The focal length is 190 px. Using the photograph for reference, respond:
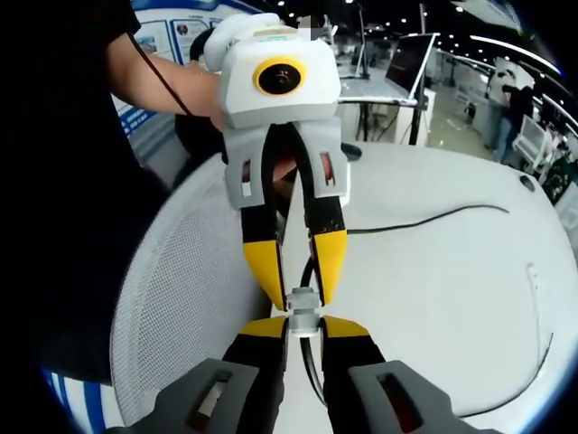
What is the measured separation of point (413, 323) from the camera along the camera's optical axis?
8.34 inches

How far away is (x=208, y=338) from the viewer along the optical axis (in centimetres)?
21.6

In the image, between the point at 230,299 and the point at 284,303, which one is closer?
the point at 284,303

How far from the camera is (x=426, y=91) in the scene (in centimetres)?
114.7

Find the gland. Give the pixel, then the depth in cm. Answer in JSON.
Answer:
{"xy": [304, 312], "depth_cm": 10.7}

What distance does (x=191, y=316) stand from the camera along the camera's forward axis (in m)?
0.214

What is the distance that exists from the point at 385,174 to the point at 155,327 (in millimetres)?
521

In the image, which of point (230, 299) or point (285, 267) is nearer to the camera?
point (230, 299)

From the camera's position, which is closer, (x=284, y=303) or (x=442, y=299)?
(x=284, y=303)

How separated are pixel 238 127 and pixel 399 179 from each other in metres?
0.401

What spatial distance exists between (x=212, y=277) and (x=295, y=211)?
0.201 meters

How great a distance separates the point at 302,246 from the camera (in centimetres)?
32.5

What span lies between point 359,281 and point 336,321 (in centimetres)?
19.2

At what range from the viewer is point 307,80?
0.084 meters

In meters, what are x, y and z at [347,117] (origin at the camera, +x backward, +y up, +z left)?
(-1.544, 1.003, -0.462)

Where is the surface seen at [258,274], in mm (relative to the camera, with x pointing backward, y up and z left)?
(-113, -31, 24)

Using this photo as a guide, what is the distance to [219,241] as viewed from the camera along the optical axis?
0.923 feet

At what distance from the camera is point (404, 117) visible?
1478 mm
